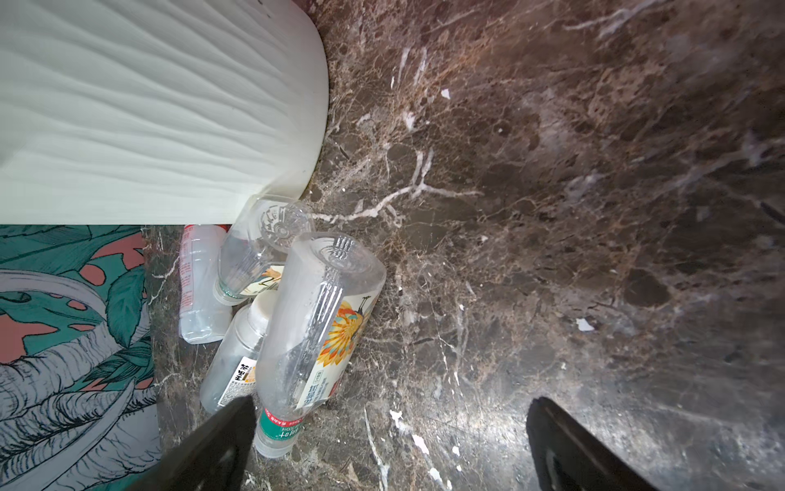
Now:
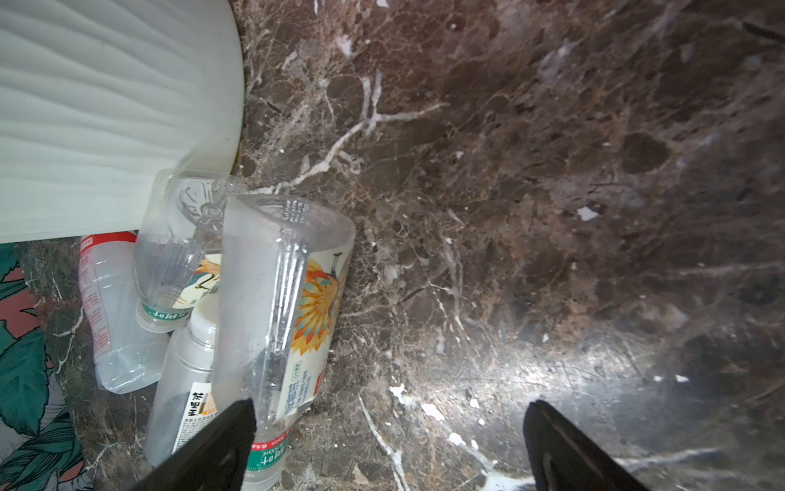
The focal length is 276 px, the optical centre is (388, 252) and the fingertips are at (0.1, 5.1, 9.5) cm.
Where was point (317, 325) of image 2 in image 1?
[340, 347]
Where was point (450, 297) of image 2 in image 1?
[453, 354]
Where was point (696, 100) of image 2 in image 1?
[703, 258]
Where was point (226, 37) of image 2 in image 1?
[319, 92]
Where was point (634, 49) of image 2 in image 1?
[654, 197]
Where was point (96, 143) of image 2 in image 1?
[215, 173]
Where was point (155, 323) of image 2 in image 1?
[224, 297]
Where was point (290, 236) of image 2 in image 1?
[332, 280]
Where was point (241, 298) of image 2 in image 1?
[289, 311]
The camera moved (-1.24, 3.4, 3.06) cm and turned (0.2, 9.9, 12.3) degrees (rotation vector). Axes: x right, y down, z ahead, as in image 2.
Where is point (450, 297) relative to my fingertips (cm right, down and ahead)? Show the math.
In image 1: (453, 354)
Lens distortion: small, but non-square pixels can throw off triangulation
Estimated depth ≈ 16.6 cm
Right of the camera ≈ 3.8 cm
Down from the camera ≈ 2.5 cm
From the fingertips = (right, down, depth) - fingertips = (3.8, 2.5, 16.6) - (0.1, 5.1, 9.5) = (3.7, -2.6, 7.1) cm
Would closing now pinch that exact spot? no
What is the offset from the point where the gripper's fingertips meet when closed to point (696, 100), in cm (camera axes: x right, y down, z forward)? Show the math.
In image 1: (703, 258)
Lens distortion: small, but non-square pixels can throw off triangulation
Estimated depth ≈ 11.2 cm
Right of the camera ≈ 12.5 cm
Down from the camera ≈ -5.8 cm
From the fingertips = (right, down, depth) - fingertips = (12.5, -5.8, 11.2) - (0.1, 5.1, 9.5) = (12.4, -10.9, 1.7) cm
Would closing now pinch that exact spot? no
